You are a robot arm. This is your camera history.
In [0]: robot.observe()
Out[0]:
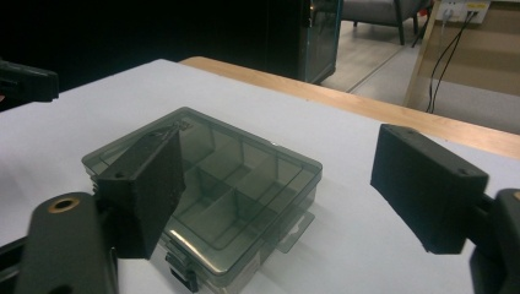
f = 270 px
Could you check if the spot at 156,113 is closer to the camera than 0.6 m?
Yes
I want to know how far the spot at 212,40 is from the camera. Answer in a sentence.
Measured from the camera, the spot at 212,40 is 1.28 m away.
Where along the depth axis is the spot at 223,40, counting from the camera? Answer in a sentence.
The image puts the spot at 223,40 at a depth of 1.38 m.
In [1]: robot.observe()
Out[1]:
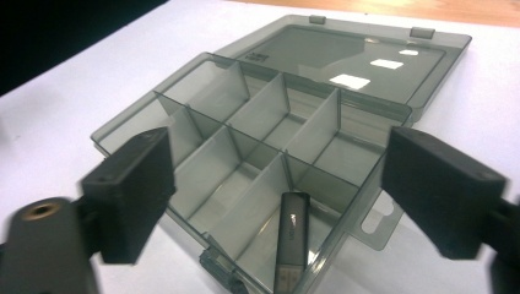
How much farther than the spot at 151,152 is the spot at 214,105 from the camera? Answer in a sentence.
The camera's distance to the spot at 214,105 is greater than its distance to the spot at 151,152 by 0.15 m.
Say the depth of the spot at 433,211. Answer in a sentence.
The camera sees the spot at 433,211 at a depth of 0.07 m.
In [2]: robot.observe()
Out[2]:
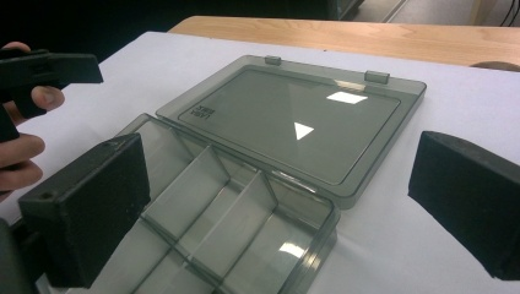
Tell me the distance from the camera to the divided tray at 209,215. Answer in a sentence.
In camera coordinates, the divided tray at 209,215 has a depth of 0.20 m.
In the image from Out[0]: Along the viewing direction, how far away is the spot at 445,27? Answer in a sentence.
The distance from the camera to the spot at 445,27 is 1.20 m.
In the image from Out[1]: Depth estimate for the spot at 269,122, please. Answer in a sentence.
The estimated depth of the spot at 269,122 from the camera is 0.22 m.
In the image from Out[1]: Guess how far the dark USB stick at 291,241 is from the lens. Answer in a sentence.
The distance from the camera to the dark USB stick at 291,241 is 0.15 m.
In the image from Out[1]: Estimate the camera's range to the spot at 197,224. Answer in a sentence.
From the lens, the spot at 197,224 is about 0.18 m away.
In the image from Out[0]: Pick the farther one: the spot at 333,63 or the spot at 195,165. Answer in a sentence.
In terms of distance to the camera, between the spot at 333,63 and the spot at 195,165 the larger belongs to the spot at 333,63.
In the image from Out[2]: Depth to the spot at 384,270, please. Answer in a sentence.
The range from the camera to the spot at 384,270 is 0.14 m.
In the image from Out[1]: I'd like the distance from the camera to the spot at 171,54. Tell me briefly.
The depth of the spot at 171,54 is 0.37 m.
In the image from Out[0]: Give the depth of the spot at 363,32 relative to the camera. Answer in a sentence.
The spot at 363,32 lies at roughly 3.33 m from the camera.
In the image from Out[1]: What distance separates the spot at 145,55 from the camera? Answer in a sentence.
The distance between the lens and the spot at 145,55 is 0.39 m.
